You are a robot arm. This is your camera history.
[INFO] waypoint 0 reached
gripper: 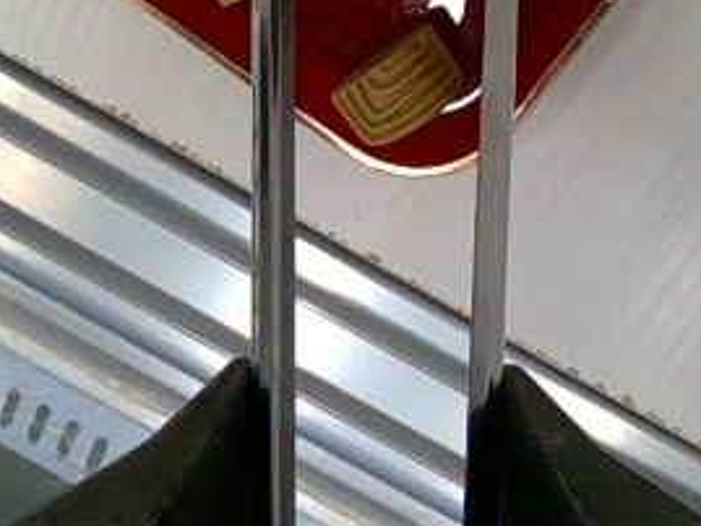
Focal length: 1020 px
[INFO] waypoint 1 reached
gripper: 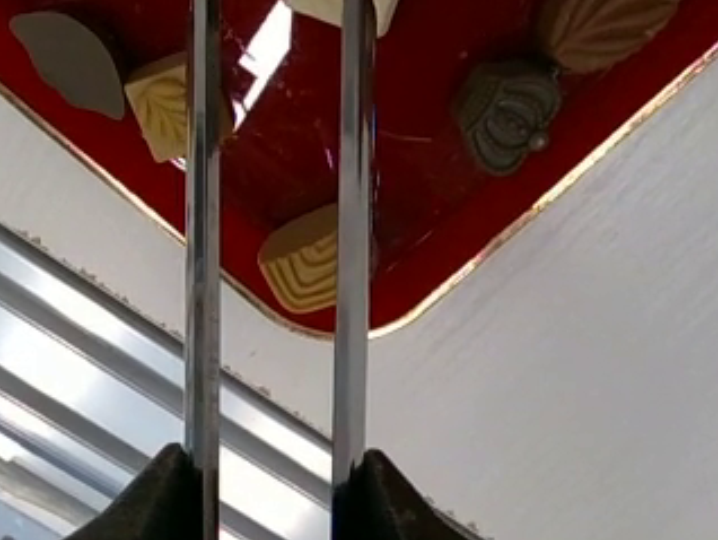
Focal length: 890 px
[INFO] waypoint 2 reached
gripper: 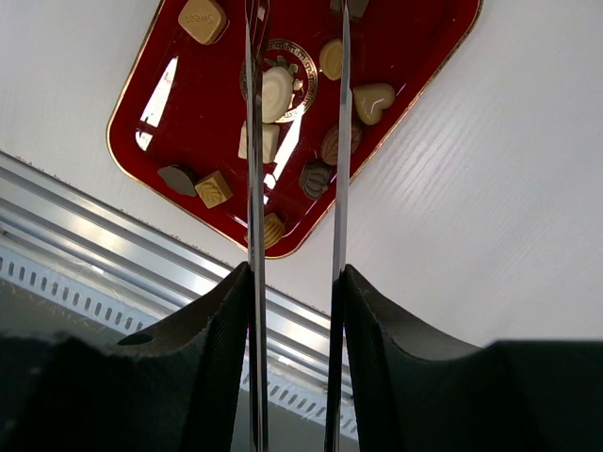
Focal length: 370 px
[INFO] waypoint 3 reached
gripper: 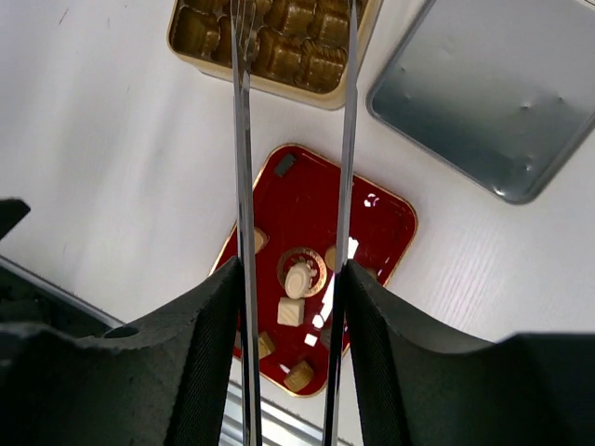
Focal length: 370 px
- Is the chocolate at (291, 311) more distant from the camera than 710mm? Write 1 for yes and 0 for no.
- 0
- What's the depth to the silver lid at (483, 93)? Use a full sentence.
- From the lens, the silver lid at (483, 93) is about 340mm away.
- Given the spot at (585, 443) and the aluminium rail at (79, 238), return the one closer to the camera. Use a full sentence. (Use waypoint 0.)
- Looking at the spot at (585, 443) and the aluminium rail at (79, 238), what sits nearer the lens is the spot at (585, 443).
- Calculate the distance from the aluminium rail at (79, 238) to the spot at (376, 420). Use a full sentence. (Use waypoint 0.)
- As the crow flies, the aluminium rail at (79, 238) to the spot at (376, 420) is 106mm.
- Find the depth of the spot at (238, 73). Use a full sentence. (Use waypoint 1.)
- The distance between the camera and the spot at (238, 73) comes out to 227mm.
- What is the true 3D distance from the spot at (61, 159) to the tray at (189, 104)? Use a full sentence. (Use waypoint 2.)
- The actual distance between the spot at (61, 159) and the tray at (189, 104) is close to 124mm.
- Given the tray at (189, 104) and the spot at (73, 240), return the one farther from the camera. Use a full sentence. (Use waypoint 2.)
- From the camera's viewpoint, the farther of the tray at (189, 104) and the spot at (73, 240) is the spot at (73, 240).
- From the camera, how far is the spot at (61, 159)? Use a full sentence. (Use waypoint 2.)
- The spot at (61, 159) is at a depth of 299mm.
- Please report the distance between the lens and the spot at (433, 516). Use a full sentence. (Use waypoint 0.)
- The scene depth at the spot at (433, 516) is 327mm.
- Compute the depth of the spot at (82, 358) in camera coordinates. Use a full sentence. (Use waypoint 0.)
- The spot at (82, 358) is at a depth of 330mm.
